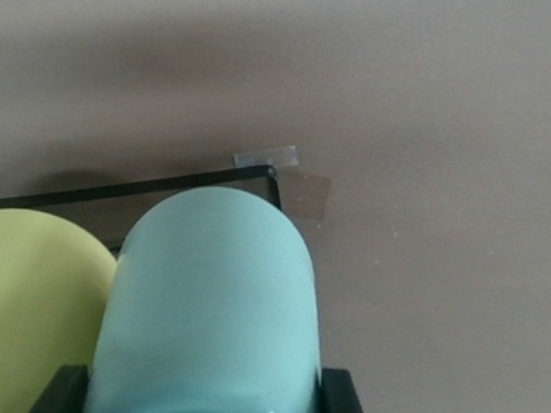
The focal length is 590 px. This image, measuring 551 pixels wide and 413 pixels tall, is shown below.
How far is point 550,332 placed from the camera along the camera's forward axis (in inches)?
13.27

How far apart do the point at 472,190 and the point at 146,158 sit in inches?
6.42

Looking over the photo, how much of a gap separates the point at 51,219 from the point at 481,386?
0.263 m

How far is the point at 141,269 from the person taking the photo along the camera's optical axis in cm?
16.2

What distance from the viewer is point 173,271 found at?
0.510 feet

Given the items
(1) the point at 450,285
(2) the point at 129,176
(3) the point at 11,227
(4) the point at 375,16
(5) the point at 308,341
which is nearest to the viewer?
(5) the point at 308,341

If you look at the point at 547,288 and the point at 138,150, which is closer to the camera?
the point at 138,150

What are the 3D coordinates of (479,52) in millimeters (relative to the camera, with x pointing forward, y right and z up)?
(275, 94, 71)

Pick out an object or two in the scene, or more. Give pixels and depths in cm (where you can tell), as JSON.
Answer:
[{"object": "rack wire", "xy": [60, 199]}, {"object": "green cup", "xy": [205, 317], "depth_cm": 13.9}]

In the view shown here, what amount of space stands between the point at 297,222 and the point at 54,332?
0.499ft

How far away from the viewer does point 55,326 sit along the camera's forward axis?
0.177m

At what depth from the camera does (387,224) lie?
0.306 meters

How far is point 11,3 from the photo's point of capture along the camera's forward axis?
0.254 meters

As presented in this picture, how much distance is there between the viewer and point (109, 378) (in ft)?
0.424

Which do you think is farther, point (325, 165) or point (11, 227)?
point (325, 165)

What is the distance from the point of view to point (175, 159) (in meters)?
0.286

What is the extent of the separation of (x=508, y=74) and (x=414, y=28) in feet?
0.168

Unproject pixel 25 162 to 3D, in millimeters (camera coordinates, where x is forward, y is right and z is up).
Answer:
(283, -122, 21)
